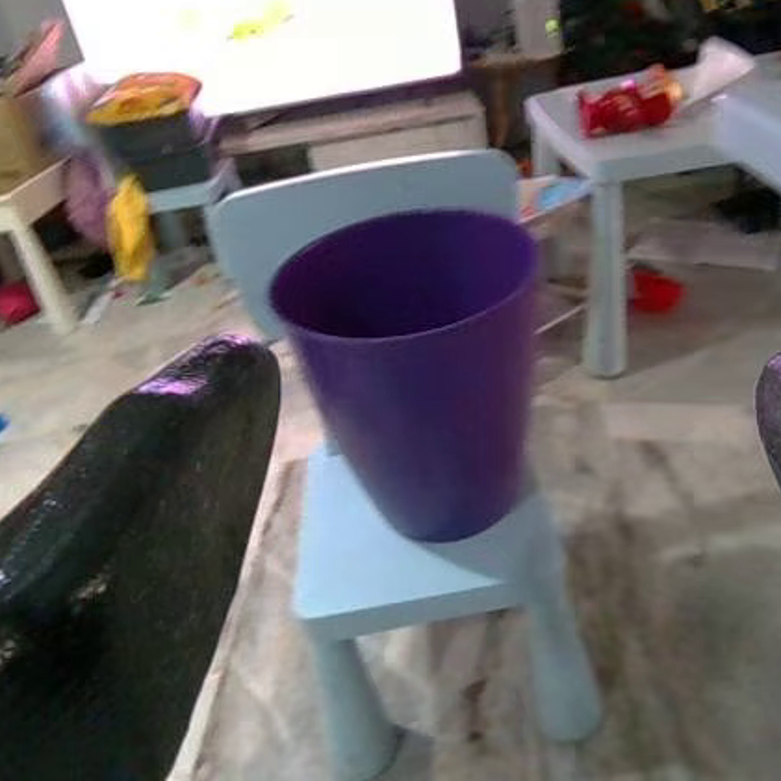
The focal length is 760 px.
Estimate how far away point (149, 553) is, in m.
0.065
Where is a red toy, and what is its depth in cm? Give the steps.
Location: (644, 102)
Edges: (578, 120), (681, 88)
Size in the image = √((681 − 578)² + (120 − 88)²) = 108 px
True size ≈ 18.9 cm
Depth = focal length × true size / size in the image = 760 × 18.9 / 108 = 133.0 cm
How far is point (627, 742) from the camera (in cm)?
88.5
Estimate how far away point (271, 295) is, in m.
0.750
